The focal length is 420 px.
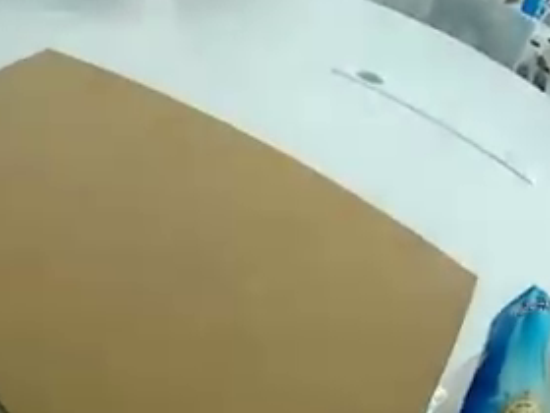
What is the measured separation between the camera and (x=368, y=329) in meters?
0.128

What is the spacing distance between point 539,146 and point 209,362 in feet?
2.162

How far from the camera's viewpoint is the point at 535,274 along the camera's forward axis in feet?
1.085

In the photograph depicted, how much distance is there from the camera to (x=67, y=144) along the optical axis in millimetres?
171

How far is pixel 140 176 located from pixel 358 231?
88mm

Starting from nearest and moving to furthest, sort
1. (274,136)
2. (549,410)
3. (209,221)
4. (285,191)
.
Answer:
(549,410) < (209,221) < (285,191) < (274,136)

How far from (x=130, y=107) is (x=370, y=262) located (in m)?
0.136

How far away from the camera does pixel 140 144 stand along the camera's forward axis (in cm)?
17.3

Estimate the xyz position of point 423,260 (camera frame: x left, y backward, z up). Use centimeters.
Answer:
(-6.0, -15.8, -1.9)

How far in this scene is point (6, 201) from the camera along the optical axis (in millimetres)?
144

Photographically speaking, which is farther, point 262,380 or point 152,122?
point 152,122

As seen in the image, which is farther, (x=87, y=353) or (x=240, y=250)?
(x=240, y=250)

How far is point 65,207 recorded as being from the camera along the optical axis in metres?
0.141

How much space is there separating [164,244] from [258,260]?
3.2 centimetres

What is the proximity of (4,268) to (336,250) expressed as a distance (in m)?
0.119

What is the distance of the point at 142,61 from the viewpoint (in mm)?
456

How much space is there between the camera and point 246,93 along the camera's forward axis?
0.433 metres

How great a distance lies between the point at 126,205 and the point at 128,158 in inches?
1.14

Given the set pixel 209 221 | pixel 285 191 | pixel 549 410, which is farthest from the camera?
pixel 285 191

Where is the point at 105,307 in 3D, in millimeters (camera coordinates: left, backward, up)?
(50, -113, -29)

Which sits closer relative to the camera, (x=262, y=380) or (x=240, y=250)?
(x=262, y=380)

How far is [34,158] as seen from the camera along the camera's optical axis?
16.3 centimetres

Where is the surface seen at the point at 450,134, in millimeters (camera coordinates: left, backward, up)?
(-219, -481, 96)
